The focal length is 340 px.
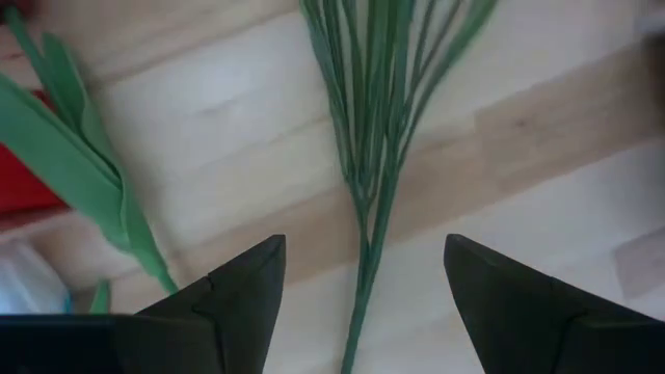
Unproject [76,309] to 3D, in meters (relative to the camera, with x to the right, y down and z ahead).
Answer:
(-0.119, 0.056, 0.155)

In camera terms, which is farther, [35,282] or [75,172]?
[35,282]

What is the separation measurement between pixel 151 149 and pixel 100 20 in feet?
0.180

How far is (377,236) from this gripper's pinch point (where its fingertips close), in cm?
4.5

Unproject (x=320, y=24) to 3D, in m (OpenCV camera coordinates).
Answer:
(-0.005, -0.067, 0.136)

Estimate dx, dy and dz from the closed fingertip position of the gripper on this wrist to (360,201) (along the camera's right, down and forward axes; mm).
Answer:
(1, -13, 42)

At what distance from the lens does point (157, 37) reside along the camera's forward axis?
0.137 m

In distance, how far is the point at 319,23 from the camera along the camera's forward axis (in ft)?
0.447

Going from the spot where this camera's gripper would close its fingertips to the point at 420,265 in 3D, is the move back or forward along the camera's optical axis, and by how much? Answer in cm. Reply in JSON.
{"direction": "forward", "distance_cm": 4.8}

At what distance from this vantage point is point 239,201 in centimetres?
14.9

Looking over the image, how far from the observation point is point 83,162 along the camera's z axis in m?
0.115

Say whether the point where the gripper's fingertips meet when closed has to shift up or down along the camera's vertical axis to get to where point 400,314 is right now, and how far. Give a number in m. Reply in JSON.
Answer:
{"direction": "down", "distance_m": 0.042}

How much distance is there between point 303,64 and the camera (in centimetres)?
14.1

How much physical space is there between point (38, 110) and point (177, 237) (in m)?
0.069

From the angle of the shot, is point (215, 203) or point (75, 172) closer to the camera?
point (75, 172)

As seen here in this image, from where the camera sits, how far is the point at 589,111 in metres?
0.148

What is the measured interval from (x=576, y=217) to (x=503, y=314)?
0.363 ft

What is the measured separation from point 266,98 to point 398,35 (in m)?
0.061

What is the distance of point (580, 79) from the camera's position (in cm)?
14.5

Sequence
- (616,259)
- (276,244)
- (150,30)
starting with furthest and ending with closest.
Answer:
(616,259)
(150,30)
(276,244)

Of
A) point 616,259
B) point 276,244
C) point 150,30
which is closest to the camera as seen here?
point 276,244

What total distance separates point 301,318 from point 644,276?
167 millimetres

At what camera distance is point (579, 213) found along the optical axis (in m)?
0.155

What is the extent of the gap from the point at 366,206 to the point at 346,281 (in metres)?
0.037

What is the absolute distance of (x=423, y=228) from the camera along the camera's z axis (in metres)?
0.154

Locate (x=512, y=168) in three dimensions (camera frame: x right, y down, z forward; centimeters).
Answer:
(8.1, -0.9, 15.1)

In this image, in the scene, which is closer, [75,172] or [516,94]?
[75,172]
